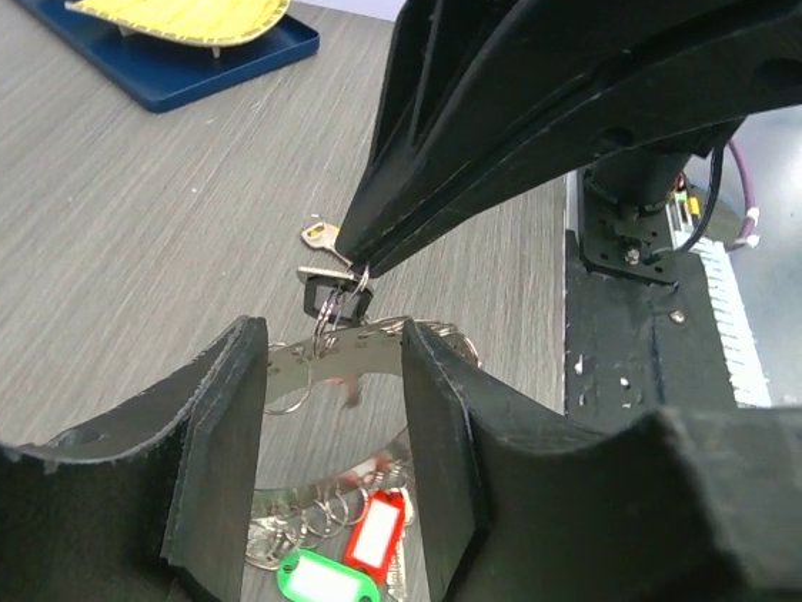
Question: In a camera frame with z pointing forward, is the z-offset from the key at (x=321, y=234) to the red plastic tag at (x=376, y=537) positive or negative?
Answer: negative

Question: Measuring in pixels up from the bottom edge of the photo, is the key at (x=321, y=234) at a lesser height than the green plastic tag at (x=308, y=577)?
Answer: no

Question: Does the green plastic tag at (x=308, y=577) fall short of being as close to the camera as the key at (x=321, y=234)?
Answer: no

